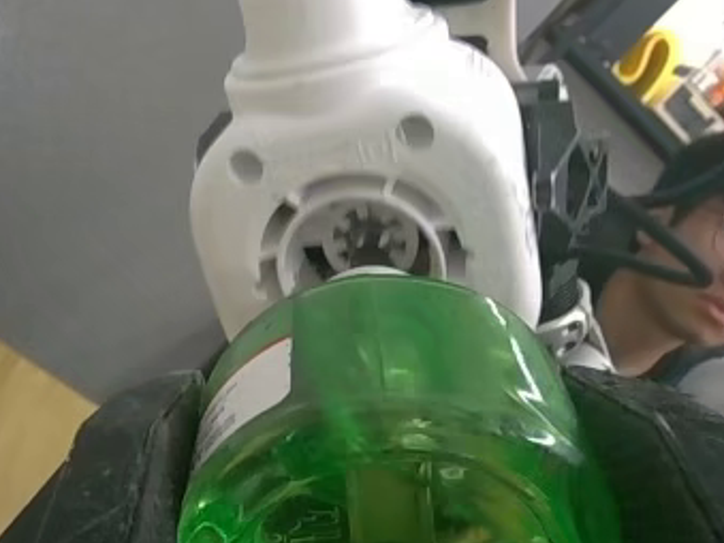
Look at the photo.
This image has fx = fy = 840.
Need depth of the surface at column 588, row 392 from the camera. Roughly is fine.
9 centimeters
Need depth of the surface at column 244, row 221 from the camera. Roughly is fine.
13 centimeters
Need depth of the surface at column 272, row 531 from the camera. Roughly is fine.
8 centimeters
Need depth of the surface at column 319, row 257 from the camera. Roughly is fine.
14 centimeters
